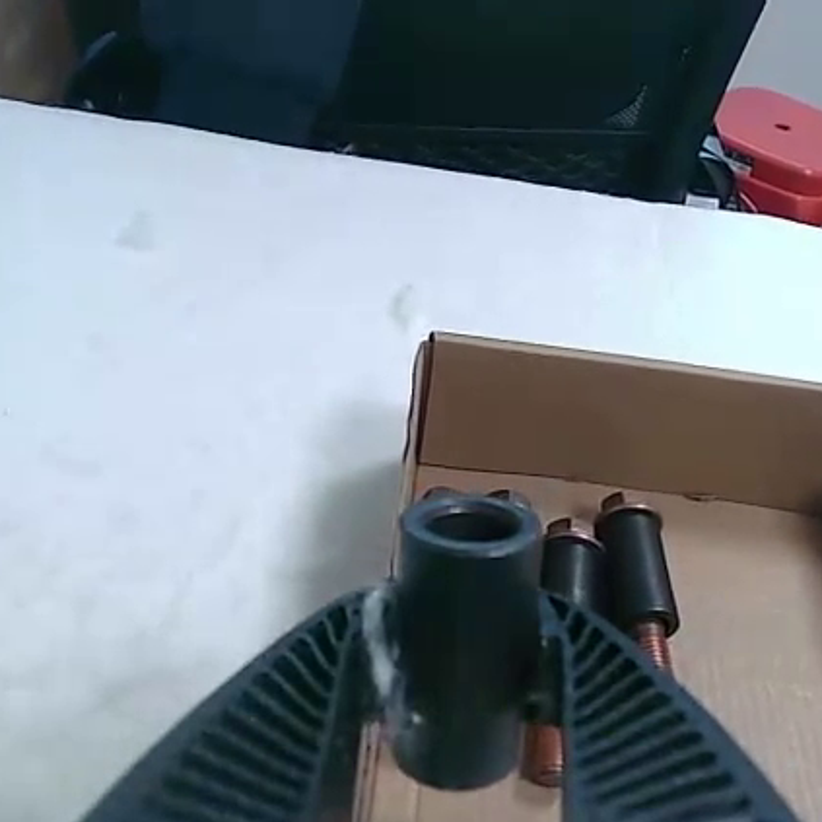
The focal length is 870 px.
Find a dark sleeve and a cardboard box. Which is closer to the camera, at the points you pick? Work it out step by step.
Dark sleeve: at (467, 564), depth ≈ 11.1 cm
Cardboard box: at (671, 416), depth ≈ 27.6 cm
Compare the depths: 11.1 < 27.6
Closer to the camera: dark sleeve
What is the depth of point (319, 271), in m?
0.37
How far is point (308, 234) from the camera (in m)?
0.39
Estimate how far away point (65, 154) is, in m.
0.41
